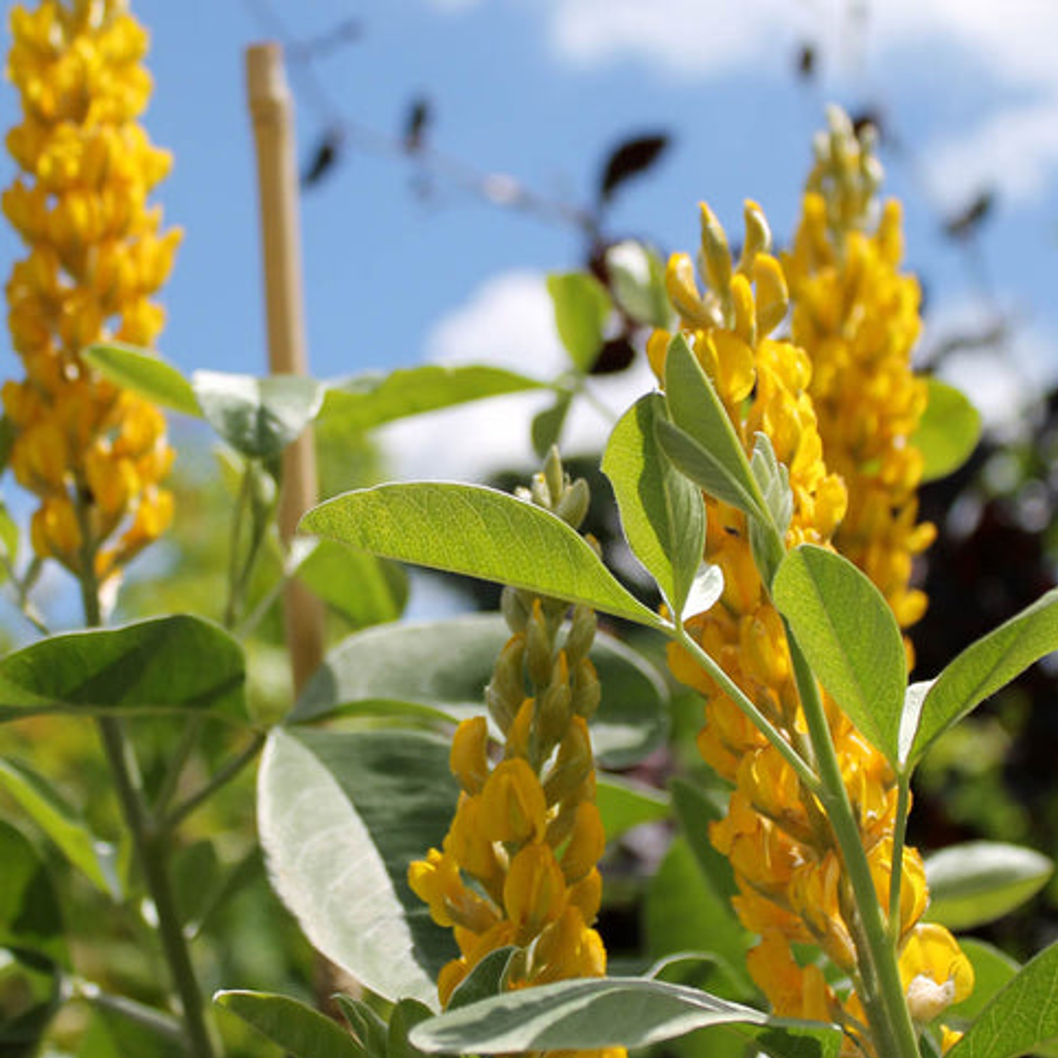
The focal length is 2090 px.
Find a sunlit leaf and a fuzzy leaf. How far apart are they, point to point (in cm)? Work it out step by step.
Sunlit leaf: pixel (476, 539), depth: about 31.1 cm
Fuzzy leaf: pixel (1019, 647), depth: about 31.3 cm
Offset in the image plane: about 8.3 cm
Depth offset = 31.3 - 31.1 = 0.2 cm
Straight-line distance = sqrt(offset in the image plane^2 + depth offset^2) = sqrt(8.3^2 + 0.2^2) = 8.3 cm
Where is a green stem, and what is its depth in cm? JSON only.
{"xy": [158, 877], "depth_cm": 46.7}
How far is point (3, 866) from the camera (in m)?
0.481
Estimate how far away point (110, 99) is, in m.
0.493
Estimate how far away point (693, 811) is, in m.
0.437
